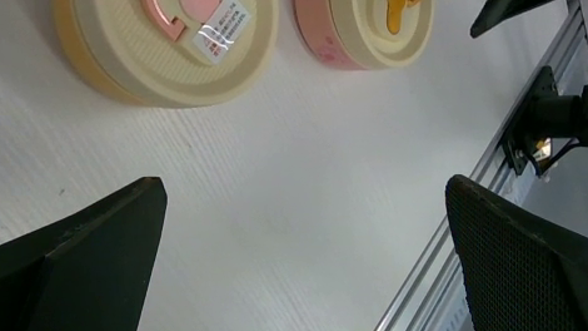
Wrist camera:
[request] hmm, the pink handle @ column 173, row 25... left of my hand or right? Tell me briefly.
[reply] Left, I think.
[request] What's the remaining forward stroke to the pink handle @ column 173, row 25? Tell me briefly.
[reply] Around 12.1cm forward.
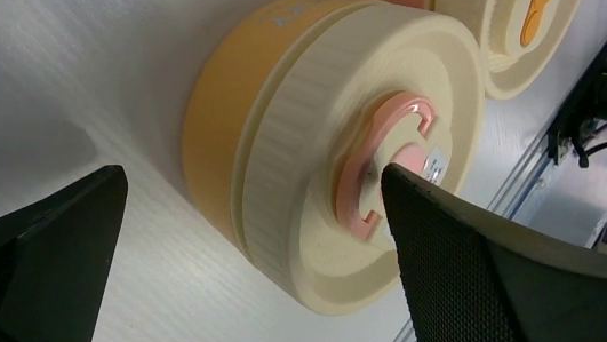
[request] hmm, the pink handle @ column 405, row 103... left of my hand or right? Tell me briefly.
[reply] Right, I think.
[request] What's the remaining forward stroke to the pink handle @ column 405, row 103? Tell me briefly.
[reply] Around 1.7cm forward.
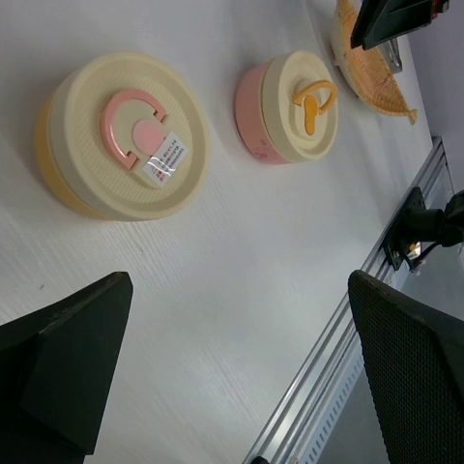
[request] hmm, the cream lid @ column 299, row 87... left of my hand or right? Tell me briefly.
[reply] Right, I think.
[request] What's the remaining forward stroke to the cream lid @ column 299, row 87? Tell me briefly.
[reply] Around 29.2cm forward.
